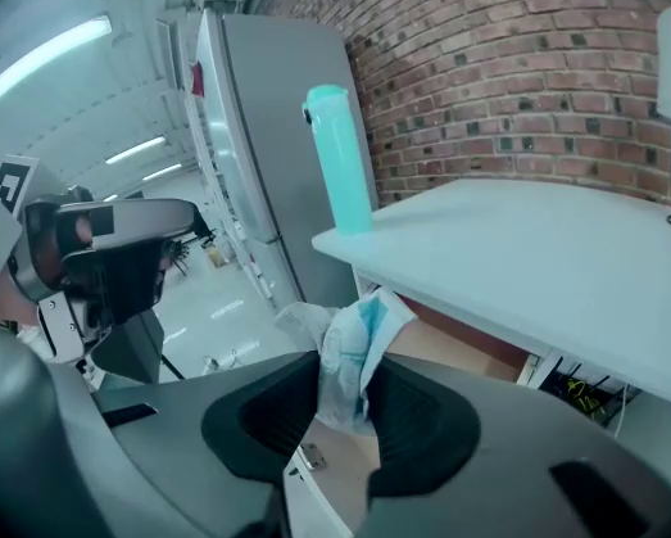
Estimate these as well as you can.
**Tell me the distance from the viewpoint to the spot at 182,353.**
~122.6 centimeters

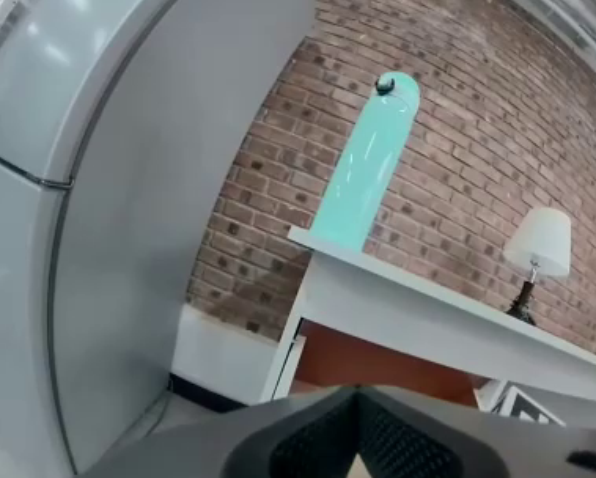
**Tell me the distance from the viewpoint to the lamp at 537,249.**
~42.5 centimeters

